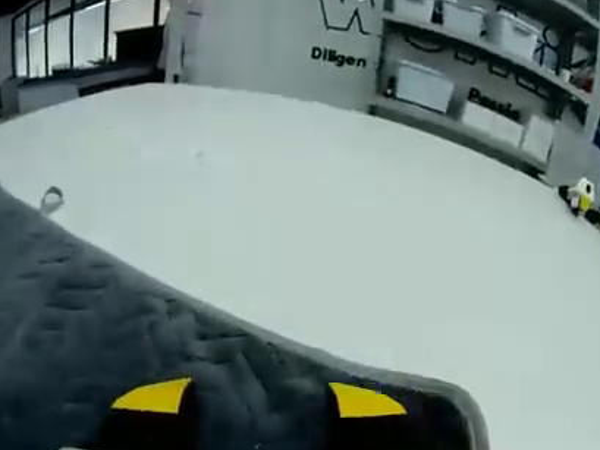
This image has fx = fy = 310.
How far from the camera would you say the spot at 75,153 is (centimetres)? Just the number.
34.2
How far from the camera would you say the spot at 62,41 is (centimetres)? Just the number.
340.9
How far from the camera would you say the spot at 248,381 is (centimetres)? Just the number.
11.4
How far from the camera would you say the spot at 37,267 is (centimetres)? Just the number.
14.1
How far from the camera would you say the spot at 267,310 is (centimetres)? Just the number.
17.4
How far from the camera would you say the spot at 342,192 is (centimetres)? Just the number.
33.2
